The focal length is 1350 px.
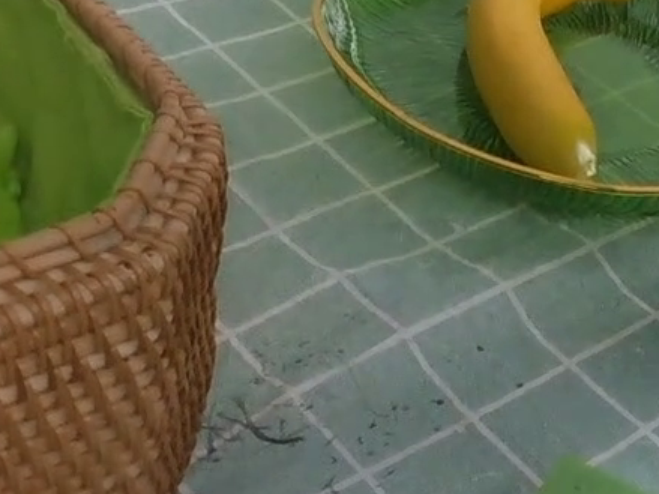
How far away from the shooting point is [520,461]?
1.446 feet

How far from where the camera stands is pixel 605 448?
44.7 cm

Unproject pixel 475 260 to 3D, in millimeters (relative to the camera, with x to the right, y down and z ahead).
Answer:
(55, 5, 514)

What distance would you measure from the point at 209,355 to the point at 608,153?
0.24m

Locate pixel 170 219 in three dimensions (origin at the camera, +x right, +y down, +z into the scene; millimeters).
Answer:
(-39, -7, 349)

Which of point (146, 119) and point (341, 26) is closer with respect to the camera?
point (146, 119)

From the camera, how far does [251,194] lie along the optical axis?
533 millimetres

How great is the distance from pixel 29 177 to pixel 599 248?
217 mm

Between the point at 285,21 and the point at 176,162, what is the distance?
0.28 meters

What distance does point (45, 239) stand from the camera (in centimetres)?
33.1

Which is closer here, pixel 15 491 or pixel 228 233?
pixel 15 491

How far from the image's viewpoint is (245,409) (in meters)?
0.45

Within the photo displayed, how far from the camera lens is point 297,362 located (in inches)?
18.45

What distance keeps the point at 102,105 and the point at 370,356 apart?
13.3cm

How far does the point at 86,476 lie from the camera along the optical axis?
0.37 metres

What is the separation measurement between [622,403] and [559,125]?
0.13m

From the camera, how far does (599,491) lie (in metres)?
0.40

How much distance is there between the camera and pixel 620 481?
0.40m

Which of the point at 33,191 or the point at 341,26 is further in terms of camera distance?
the point at 341,26

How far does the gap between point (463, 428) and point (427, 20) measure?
0.26 m

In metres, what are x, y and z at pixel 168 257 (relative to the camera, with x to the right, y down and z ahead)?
(-0.039, 0.003, 0.341)
